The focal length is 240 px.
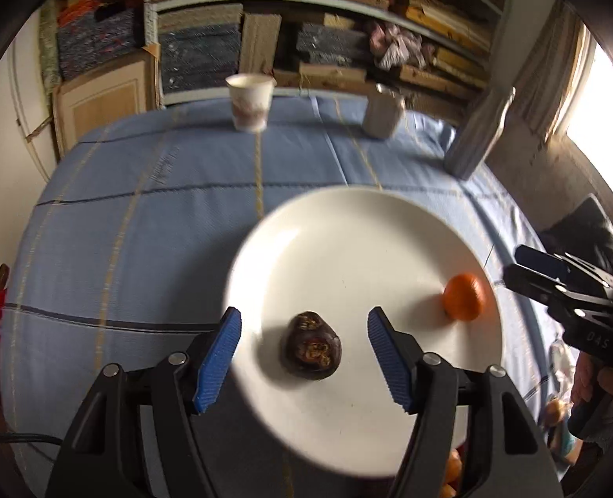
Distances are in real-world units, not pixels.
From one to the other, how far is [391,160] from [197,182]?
0.292 metres

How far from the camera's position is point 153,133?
0.324 m

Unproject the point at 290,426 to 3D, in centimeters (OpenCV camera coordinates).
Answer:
(-0.9, 10.9, 11.8)

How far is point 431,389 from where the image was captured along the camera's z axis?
0.058 m

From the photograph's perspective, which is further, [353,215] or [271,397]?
[353,215]

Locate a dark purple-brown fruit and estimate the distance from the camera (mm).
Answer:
(310, 352), 147 mm

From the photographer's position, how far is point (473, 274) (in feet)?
0.708

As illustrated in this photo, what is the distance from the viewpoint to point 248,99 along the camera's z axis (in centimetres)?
29.2

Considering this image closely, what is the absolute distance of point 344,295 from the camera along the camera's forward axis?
202 mm

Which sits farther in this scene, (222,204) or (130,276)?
(222,204)

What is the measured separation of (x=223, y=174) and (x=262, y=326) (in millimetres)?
199

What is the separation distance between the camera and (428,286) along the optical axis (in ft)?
0.724

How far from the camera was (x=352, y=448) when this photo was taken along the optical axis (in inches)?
4.71

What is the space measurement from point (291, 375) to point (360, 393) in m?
0.056

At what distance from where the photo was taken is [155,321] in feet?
0.552

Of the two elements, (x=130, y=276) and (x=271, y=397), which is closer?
(x=271, y=397)

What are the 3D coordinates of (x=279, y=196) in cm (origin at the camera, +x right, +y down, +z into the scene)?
(-3.1, -6.0, 26.9)

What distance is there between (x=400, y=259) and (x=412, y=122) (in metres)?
0.403
